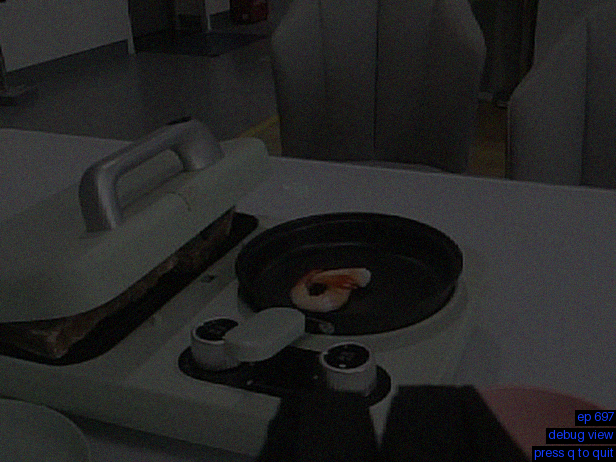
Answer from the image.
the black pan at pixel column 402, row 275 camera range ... 1.9 ft.
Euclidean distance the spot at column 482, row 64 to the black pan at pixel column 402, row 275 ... 4.0 ft.
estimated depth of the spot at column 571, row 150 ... 4.2 ft.
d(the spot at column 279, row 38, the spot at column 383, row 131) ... 1.1 ft.
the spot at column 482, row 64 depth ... 5.5 ft.
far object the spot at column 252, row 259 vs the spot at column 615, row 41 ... The spot at column 615, row 41.
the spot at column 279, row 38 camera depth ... 5.7 ft.
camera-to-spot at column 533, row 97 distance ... 4.1 ft.
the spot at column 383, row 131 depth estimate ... 6.1 ft.
